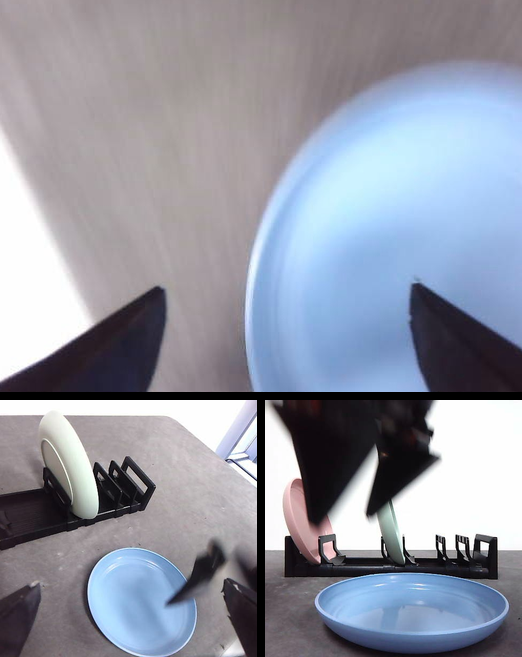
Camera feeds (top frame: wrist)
Query: Tell me how far into the scene the plate at (437, 253) sits, measured from the camera.
Result: That's 21.4cm.
Query: Please report the distance between the lens and pixel (126, 64).
Result: Its depth is about 21.9cm.
Query: Find the real distance, not the image one, between pixel (379, 247) and the plate at (437, 253).
Result: That's roughly 2.7cm.
